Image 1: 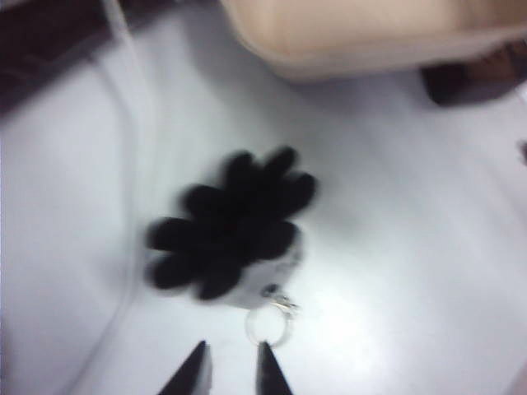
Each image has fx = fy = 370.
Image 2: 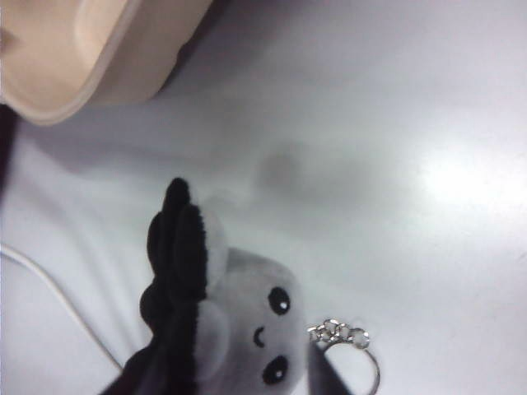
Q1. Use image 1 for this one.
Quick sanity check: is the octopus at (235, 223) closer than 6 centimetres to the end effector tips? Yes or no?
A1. No.

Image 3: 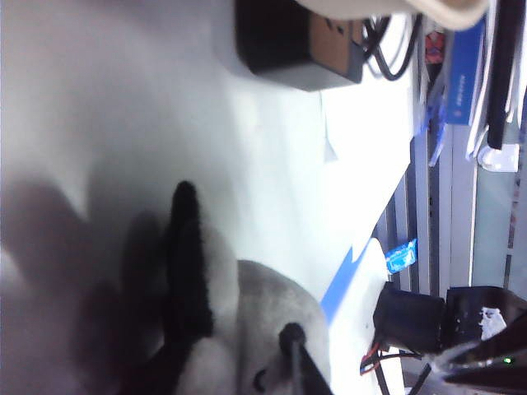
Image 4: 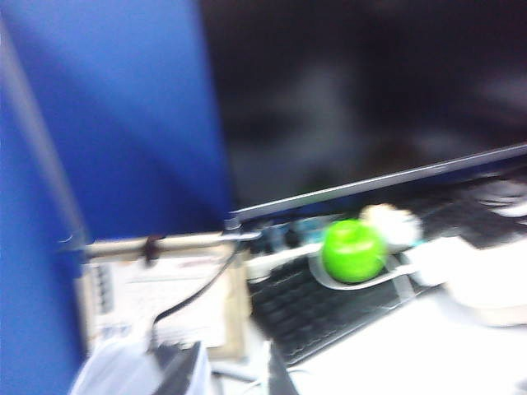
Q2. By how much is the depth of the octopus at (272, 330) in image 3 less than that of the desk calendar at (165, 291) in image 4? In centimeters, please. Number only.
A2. 34.2

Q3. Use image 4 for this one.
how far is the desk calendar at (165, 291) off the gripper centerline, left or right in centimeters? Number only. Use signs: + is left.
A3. 11.9

